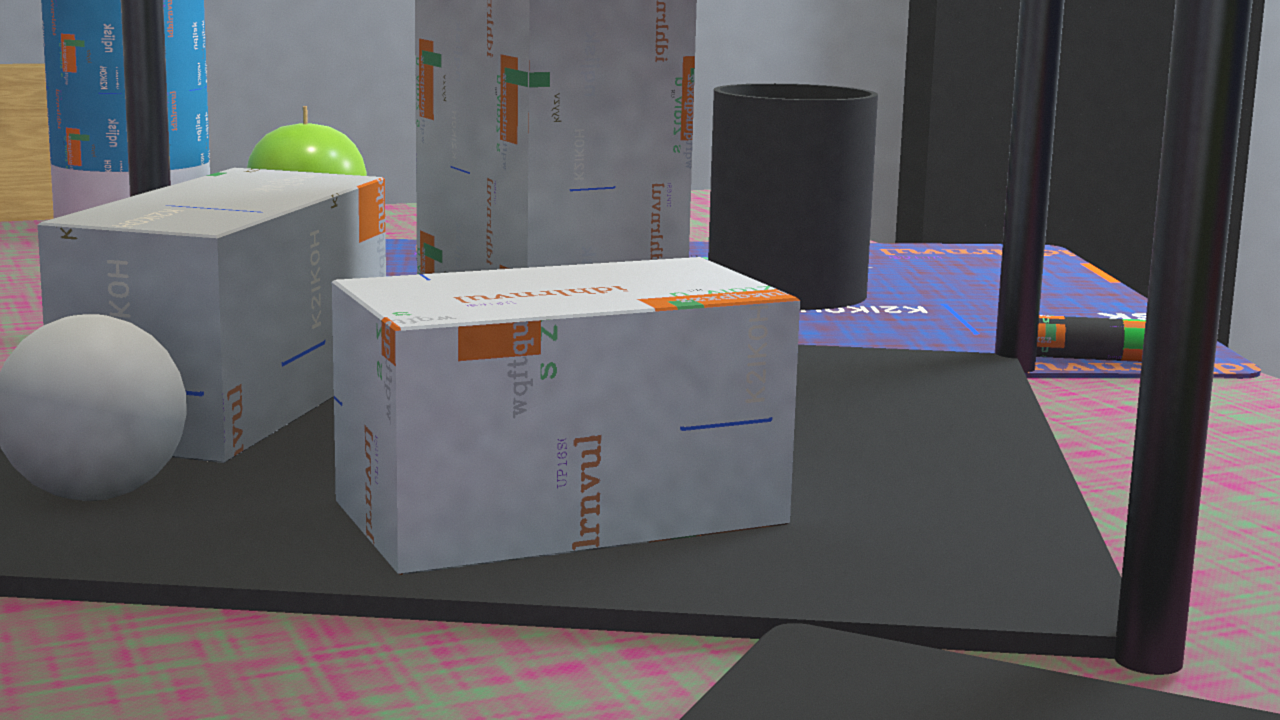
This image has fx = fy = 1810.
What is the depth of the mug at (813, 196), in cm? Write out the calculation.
Physical size ≈ 7.8 cm
Endpoints: (710, 193), (871, 199)
Size in the image = √((871 − 710)² + (199 − 193)²) = 161 px
Depth = focal length × physical size ÷ size in the image = 1810 × 7.8 ÷ 161 = 87.7 cm
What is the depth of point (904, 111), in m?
2.955
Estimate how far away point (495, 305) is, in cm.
51.1
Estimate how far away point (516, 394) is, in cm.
50.0
